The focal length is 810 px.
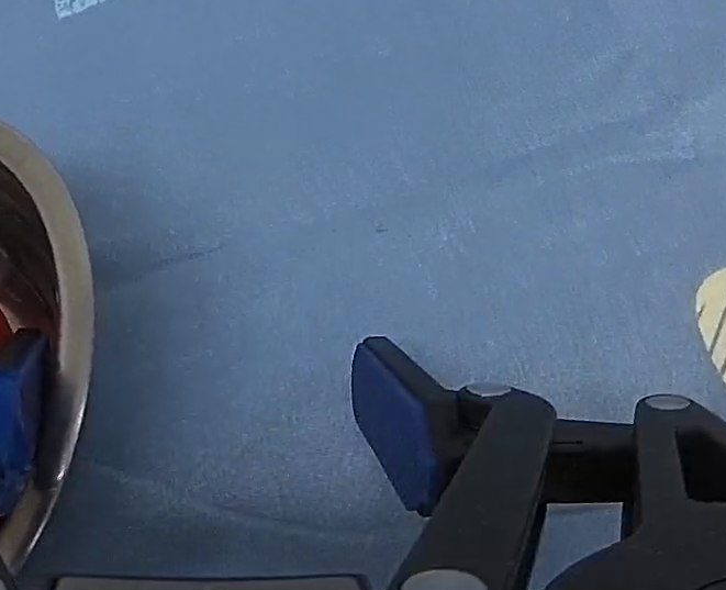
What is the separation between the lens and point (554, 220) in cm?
17.9

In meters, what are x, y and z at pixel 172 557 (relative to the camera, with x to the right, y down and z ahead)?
(-0.039, 0.058, 0.168)

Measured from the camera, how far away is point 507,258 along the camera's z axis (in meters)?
0.18

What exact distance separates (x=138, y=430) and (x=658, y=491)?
0.13 meters

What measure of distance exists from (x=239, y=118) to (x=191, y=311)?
0.06 metres

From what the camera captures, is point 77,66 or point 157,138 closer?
point 157,138

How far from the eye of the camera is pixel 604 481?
9.6cm

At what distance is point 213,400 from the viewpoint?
182 mm

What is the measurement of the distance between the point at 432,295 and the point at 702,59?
3.50 inches

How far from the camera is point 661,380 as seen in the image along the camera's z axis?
159 millimetres

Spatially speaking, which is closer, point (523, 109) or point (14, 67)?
point (523, 109)

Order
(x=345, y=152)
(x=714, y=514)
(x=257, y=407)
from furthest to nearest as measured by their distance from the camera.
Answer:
1. (x=345, y=152)
2. (x=257, y=407)
3. (x=714, y=514)

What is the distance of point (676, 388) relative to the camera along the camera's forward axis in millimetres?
158

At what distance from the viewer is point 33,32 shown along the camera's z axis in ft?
0.83

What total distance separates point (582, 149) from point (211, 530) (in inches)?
4.64

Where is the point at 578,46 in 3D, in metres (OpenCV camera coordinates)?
(0.056, -0.060, 0.196)

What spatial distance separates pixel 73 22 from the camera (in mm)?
251

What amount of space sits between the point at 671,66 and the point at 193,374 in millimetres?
136

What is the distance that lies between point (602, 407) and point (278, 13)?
144 millimetres

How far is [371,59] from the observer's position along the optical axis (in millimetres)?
211

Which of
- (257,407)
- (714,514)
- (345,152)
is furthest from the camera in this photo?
(345,152)

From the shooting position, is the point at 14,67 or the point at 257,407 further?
the point at 14,67

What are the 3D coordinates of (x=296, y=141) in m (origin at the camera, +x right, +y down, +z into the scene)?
(-0.017, -0.039, 0.206)
